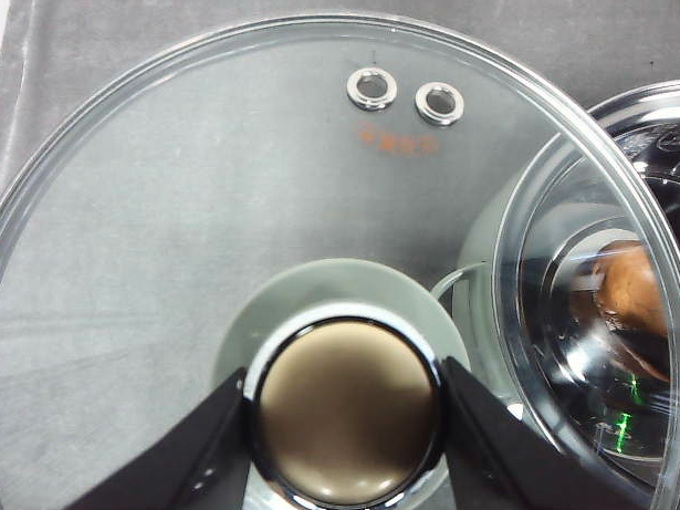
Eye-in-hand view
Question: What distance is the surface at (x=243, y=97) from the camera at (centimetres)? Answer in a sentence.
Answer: I'd estimate 46.5 centimeters.

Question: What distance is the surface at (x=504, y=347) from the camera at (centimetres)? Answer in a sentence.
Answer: I'd estimate 26.0 centimeters.

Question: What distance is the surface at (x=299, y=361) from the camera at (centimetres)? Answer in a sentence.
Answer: I'd estimate 10.7 centimeters.

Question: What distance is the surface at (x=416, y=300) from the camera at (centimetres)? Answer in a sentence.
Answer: I'd estimate 12.7 centimeters.

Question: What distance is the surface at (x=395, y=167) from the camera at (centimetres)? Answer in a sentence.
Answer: I'd estimate 43.2 centimeters.

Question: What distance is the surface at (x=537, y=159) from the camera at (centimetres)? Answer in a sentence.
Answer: I'd estimate 28.1 centimeters.

